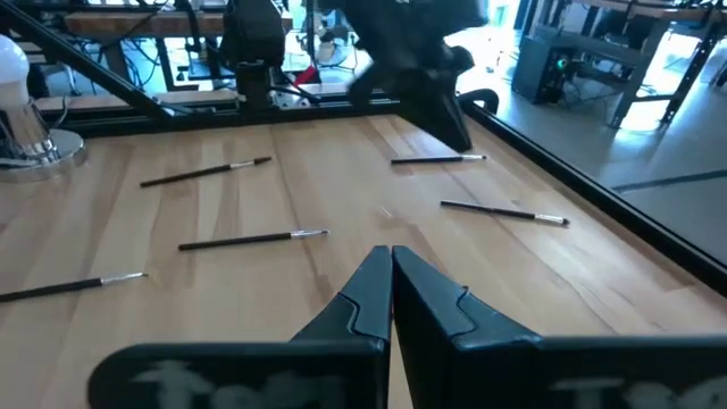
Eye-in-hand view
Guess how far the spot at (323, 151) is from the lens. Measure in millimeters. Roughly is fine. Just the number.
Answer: 526
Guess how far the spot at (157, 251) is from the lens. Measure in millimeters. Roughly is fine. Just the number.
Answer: 344
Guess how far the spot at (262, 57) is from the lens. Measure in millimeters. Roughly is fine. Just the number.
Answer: 543
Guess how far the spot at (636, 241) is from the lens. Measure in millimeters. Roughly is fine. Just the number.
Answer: 393
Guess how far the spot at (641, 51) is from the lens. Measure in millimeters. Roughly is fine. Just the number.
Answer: 2708
